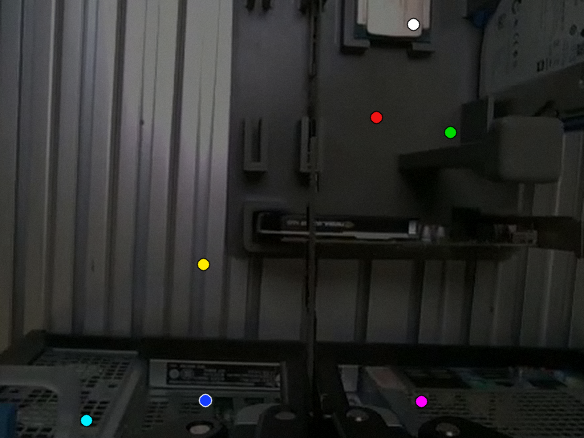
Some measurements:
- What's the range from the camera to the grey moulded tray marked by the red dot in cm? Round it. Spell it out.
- thirty-six centimetres
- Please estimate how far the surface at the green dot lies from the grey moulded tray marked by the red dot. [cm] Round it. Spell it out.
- five centimetres
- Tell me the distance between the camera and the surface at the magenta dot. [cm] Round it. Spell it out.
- thirty-one centimetres
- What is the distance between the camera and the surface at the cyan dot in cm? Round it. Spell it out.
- twenty-five centimetres
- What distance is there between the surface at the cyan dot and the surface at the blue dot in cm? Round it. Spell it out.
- ten centimetres
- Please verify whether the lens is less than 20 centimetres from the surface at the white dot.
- no
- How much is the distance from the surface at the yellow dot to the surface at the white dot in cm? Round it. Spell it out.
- twenty-one centimetres
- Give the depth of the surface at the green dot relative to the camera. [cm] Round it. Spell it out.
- thirty-seven centimetres
